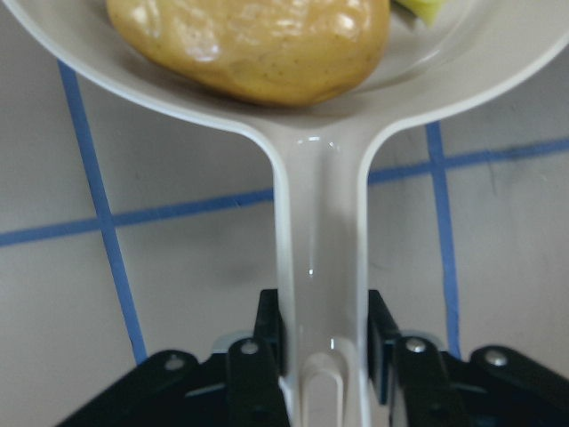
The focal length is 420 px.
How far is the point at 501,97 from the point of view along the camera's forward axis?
0.944ft

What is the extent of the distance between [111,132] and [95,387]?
7.50 inches

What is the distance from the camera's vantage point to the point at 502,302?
31.5cm

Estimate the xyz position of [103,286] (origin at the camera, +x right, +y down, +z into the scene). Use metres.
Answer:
(-0.136, 0.053, 0.300)

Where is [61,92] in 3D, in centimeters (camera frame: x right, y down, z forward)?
(-15.3, -8.0, 27.6)

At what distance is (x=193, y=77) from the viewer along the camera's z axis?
15.4cm

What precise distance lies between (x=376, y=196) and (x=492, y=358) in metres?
0.198

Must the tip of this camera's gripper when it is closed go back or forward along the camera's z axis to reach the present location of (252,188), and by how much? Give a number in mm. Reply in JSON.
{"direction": "forward", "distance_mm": 133}

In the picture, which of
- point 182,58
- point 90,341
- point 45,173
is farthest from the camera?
point 90,341

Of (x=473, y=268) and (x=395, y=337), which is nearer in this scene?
(x=395, y=337)

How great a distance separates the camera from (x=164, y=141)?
28.4 cm

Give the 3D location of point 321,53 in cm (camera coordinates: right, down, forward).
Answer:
(1.0, -5.4, 14.1)

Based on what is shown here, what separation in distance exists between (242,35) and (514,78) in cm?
9.0

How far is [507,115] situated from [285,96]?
0.684ft

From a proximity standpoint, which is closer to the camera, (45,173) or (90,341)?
(45,173)

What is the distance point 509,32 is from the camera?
15.5cm

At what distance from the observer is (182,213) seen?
29.3 centimetres

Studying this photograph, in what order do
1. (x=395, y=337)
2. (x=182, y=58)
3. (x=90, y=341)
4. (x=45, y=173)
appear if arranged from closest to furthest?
(x=395, y=337) < (x=182, y=58) < (x=45, y=173) < (x=90, y=341)

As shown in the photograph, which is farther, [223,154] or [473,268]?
[473,268]

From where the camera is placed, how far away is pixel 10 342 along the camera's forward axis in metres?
0.304

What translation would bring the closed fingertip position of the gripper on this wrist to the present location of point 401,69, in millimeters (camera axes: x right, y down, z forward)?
(36, -101, 23)

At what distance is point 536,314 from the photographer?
318mm

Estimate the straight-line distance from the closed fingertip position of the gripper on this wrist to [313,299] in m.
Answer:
0.020

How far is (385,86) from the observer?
181mm

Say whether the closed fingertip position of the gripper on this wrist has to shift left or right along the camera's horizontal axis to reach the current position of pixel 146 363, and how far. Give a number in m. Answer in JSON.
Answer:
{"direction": "left", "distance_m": 0.048}

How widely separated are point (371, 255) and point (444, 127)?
0.104 metres

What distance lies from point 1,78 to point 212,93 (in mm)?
201
